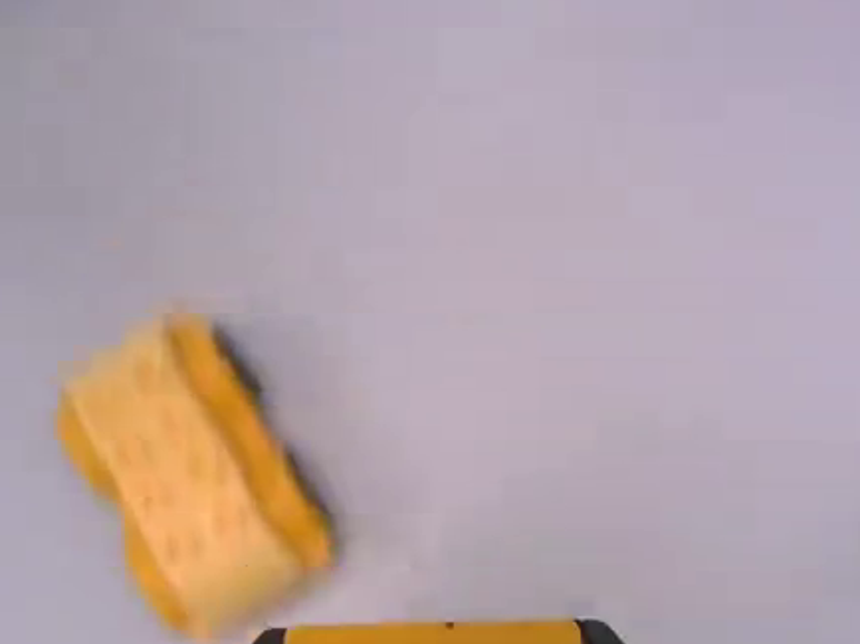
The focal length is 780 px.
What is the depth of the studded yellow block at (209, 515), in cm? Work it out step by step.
True size ~ 8.9 cm
Opposite edges: (112, 351), (262, 605)
Size in the image = sqrt((262 - 112)**2 + (605 - 351)**2) = 295 px
Depth = focal length * true size / size in the image = 780 * 8.9 / 295 = 23.5 cm
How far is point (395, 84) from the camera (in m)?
0.297
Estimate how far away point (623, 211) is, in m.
0.284
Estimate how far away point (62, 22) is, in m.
0.306
